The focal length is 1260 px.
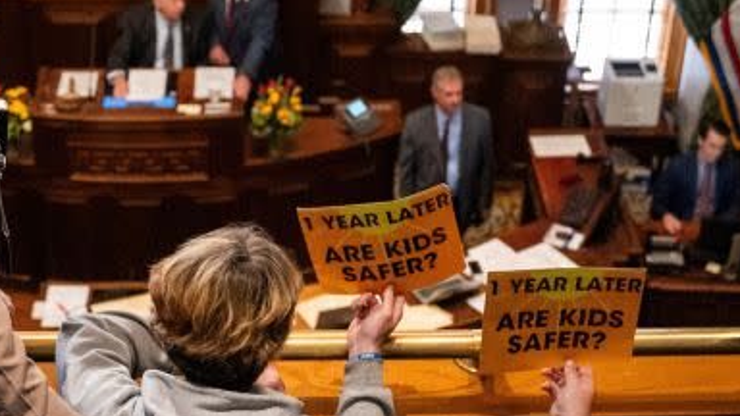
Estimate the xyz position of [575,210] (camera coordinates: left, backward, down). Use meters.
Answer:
(-0.97, -6.20, 0.02)

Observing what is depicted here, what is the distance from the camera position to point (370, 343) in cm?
218

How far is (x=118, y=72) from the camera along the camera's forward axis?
6786 millimetres

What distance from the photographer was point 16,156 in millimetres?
6679

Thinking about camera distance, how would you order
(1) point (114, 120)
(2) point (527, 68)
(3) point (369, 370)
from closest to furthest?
(3) point (369, 370) < (1) point (114, 120) < (2) point (527, 68)

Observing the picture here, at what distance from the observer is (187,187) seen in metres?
6.61

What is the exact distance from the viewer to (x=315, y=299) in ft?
14.7

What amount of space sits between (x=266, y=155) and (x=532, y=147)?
1597 mm

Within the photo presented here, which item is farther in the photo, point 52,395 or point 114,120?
point 114,120

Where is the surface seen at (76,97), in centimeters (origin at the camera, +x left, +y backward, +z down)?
(155, -654, -59)

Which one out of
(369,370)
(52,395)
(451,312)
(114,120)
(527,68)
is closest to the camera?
(52,395)

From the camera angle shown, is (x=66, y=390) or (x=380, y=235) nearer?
(x=66, y=390)

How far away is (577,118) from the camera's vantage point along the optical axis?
27.4 feet

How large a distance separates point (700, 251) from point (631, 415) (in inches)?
134

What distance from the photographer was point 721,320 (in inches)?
218

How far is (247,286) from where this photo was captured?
6.10 feet

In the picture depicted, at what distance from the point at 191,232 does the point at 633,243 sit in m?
2.29

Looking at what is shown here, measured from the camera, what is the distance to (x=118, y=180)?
6.54 m

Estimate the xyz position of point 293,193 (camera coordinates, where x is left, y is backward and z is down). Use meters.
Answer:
(0.43, -7.00, -0.08)

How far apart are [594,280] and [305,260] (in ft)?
15.0

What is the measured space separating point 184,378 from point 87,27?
6214 millimetres

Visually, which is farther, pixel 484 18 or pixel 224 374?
pixel 484 18

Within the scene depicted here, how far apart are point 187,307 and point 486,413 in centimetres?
81
